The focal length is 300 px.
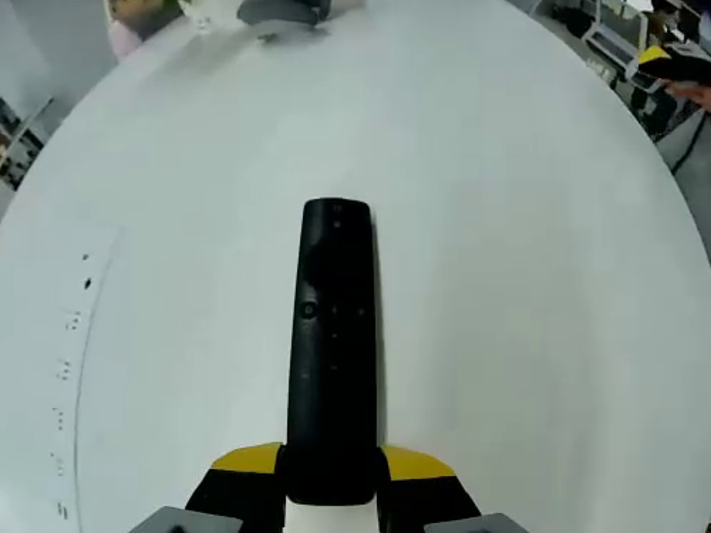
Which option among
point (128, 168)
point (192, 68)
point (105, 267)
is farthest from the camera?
point (192, 68)

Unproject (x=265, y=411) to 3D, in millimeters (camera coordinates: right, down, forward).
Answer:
(-47, 76, 140)

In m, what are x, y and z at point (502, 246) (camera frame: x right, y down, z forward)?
(0.092, -0.014, 0.172)

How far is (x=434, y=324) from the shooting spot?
15.5 centimetres

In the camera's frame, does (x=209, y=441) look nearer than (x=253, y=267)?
Yes

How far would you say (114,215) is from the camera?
0.714 ft

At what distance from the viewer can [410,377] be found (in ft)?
0.472

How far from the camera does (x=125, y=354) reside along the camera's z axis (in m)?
0.158

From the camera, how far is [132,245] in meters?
0.198

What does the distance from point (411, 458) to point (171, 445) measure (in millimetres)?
144

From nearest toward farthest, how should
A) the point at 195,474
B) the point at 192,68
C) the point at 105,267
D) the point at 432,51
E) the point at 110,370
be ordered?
the point at 195,474 < the point at 110,370 < the point at 105,267 < the point at 432,51 < the point at 192,68

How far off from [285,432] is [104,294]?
186mm

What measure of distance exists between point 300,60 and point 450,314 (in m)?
0.329

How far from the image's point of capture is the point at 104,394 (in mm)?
146

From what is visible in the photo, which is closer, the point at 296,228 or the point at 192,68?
the point at 296,228

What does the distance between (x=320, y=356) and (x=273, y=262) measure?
0.258 feet

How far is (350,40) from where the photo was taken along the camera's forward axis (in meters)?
0.314

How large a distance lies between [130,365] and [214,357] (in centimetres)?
7.3

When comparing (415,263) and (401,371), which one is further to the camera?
(415,263)

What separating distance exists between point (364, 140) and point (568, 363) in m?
0.208

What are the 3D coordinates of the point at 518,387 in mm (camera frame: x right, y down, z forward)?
(89, 62, 136)

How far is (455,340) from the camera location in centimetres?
15.0

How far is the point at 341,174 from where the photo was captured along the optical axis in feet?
0.668
